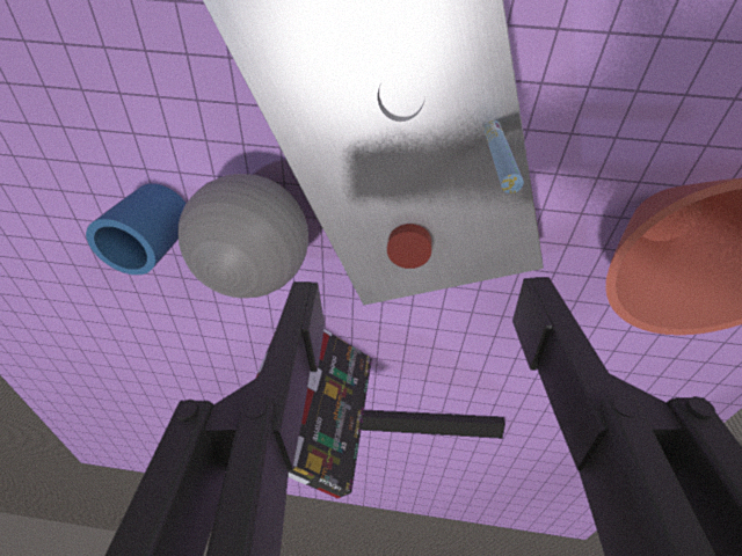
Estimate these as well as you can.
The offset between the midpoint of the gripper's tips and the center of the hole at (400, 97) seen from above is 1.7 in.
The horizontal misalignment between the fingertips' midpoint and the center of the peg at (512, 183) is 1.6 in.
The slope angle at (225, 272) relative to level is 6 degrees.
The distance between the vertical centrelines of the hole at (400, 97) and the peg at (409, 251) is 2.9 in.
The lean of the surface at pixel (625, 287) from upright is 29 degrees.
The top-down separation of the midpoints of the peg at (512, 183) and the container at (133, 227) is 8.0 in.
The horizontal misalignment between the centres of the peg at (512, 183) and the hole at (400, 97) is 1.6 in.
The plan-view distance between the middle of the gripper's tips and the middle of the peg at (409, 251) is 1.2 in.
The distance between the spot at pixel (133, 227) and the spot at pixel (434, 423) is 11.2 in.
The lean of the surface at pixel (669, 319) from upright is 27 degrees.
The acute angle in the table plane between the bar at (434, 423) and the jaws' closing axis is 4 degrees.
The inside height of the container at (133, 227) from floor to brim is 1.5 in.
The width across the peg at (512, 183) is 0.3 in.
